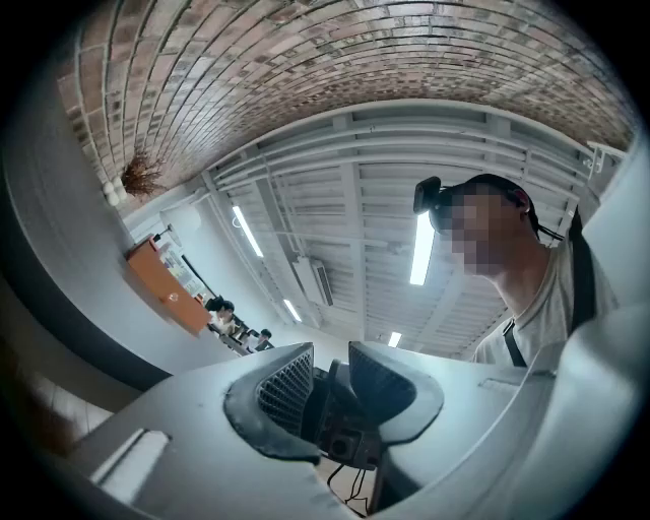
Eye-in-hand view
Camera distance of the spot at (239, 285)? approx. 4.05m
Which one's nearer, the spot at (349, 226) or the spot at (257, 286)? the spot at (349, 226)
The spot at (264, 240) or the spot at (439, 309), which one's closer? the spot at (439, 309)
